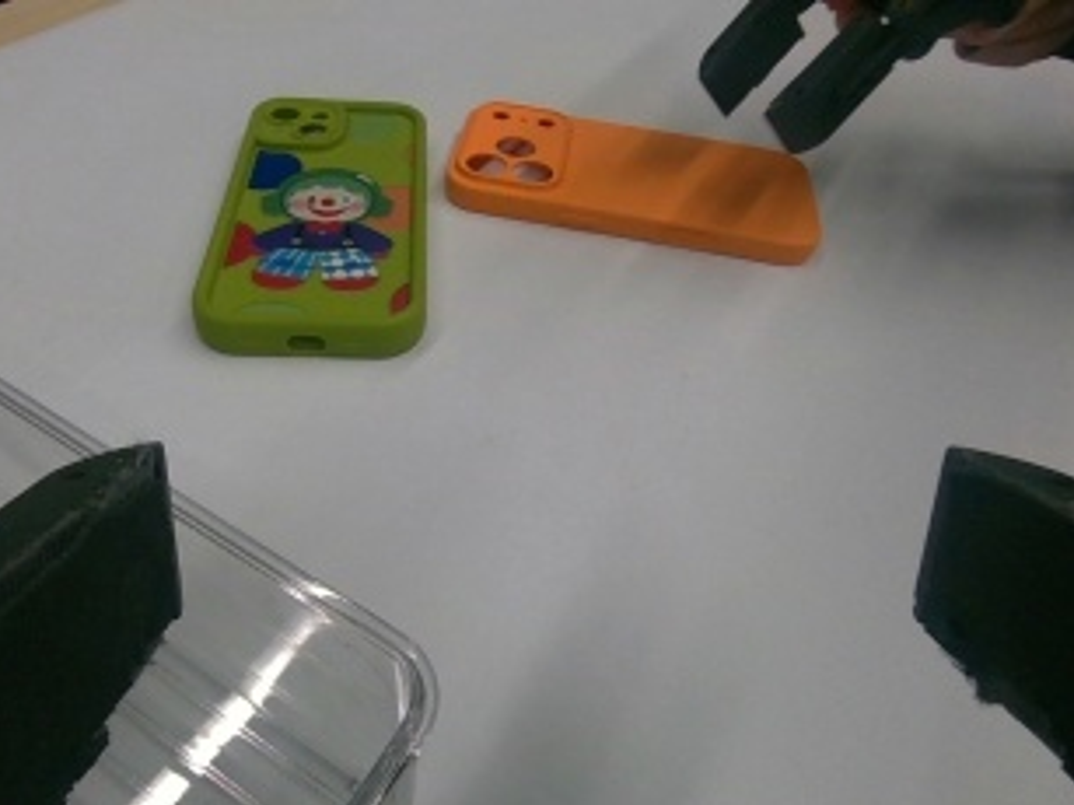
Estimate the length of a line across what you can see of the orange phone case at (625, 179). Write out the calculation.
Actual size ≈ 15.1 cm
Edges: (457, 151), (816, 212)
Size in pixels = √((816 - 457)² + (212 - 151)²) = 364 px
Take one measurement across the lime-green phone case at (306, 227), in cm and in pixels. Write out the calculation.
Actual size ≈ 7.3 cm
Edges: (218, 227), (425, 227)
Size in pixels = 425 - 218 = 207 px
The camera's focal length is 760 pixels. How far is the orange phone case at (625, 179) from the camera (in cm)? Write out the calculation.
Depth = focal length · actual size / size in pixels = 760 · 15.1 / 364 = 31.5 cm
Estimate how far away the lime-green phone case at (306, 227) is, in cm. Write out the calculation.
Depth = focal length · actual size / size in pixels = 760 · 7.3 / 207 = 26.8 cm
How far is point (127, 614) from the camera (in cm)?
7.6
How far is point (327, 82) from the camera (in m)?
0.373
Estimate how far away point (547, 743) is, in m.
0.172
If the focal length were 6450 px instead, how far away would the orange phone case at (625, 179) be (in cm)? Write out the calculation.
Depth = focal length · actual size / size in pixels = 6450 · 15.1 / 364 = 267.6 cm
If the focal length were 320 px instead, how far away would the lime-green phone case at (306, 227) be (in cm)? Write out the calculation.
Depth = focal length · actual size / size in pixels = 320 · 7.3 / 207 = 11.3 cm
